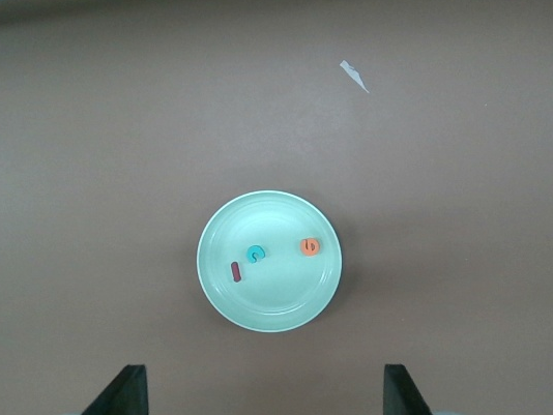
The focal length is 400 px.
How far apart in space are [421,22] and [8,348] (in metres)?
0.761

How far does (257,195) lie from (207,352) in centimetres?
24.8

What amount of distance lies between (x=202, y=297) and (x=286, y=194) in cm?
19.7

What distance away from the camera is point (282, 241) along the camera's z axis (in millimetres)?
564

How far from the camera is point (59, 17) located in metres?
0.564

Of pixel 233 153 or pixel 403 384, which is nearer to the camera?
pixel 403 384

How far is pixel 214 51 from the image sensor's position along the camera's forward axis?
55.3 centimetres

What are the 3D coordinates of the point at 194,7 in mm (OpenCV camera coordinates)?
(-110, -268, 550)

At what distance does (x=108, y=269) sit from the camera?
59.1 cm

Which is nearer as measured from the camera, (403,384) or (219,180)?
(403,384)

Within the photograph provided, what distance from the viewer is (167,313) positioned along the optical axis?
591 millimetres

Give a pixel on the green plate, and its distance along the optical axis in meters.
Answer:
[267,218], 0.562 meters

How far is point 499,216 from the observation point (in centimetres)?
54.5

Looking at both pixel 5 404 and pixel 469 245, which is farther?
pixel 5 404

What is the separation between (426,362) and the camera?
1.872ft

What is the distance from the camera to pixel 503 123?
534mm

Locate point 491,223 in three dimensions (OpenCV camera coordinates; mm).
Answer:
(300, 22, 546)

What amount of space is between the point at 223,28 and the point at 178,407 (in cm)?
55.3
